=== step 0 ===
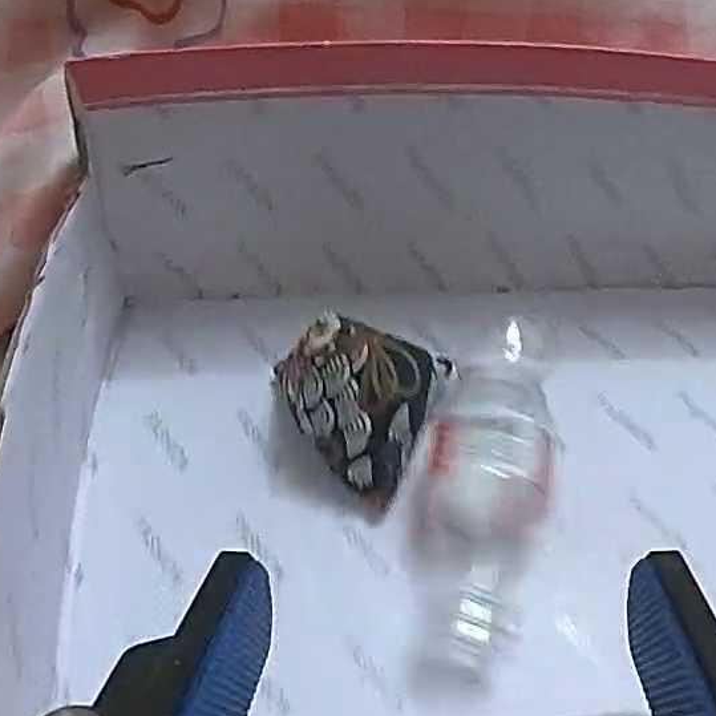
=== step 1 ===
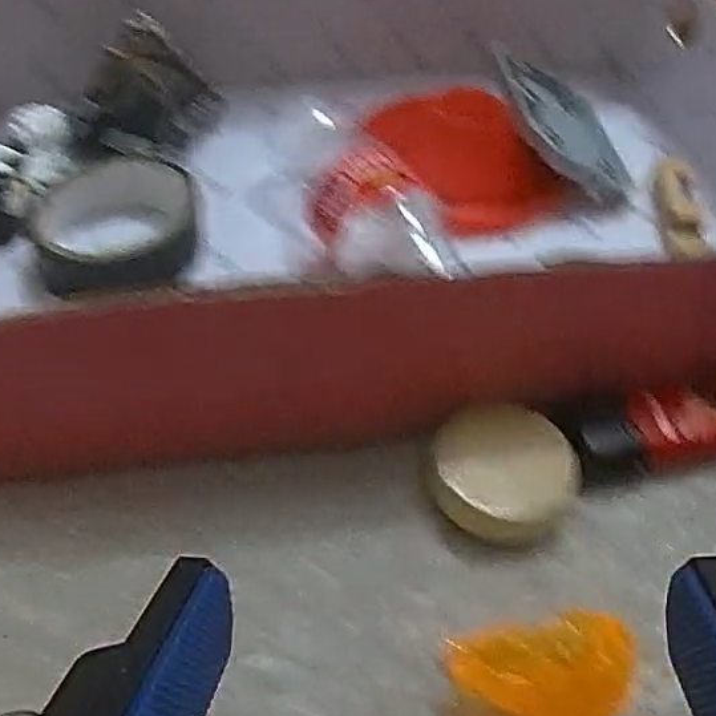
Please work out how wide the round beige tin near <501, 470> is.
About 33 mm across.
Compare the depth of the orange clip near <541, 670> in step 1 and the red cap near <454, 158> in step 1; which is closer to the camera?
Looks like the orange clip.
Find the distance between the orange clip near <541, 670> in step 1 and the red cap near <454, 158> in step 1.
My estimate is 147 mm.
